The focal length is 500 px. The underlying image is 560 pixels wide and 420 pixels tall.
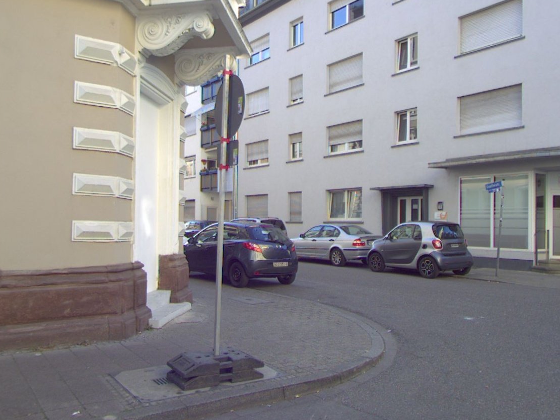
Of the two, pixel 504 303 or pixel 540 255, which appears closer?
pixel 504 303

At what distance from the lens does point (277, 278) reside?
12386mm

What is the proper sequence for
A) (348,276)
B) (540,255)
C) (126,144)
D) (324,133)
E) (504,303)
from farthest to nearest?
(324,133), (540,255), (348,276), (504,303), (126,144)

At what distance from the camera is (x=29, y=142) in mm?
5484

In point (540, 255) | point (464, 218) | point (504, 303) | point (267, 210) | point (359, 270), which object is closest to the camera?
point (504, 303)

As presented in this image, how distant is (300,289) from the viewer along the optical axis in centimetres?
1082

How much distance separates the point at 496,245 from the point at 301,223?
946 centimetres

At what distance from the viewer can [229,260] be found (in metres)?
11.3

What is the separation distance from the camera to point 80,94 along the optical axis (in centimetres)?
581

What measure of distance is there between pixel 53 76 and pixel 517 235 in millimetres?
14781

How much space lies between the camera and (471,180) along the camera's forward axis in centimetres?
1758

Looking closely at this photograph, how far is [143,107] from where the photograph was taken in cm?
760

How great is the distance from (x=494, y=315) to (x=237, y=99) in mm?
5959

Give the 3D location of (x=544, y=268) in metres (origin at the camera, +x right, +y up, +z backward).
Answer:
(7.86, -1.67, -15.64)

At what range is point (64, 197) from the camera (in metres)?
5.67

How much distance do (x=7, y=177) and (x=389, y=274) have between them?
33.7ft

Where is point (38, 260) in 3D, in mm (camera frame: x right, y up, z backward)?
(-2805, -556, -5505)

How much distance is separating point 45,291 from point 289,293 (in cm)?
543

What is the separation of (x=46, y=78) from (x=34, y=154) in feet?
2.87

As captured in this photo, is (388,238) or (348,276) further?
(388,238)

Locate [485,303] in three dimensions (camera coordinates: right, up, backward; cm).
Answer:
(367, -162, -928)

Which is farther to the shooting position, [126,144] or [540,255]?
[540,255]

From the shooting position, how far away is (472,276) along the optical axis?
45.5 ft
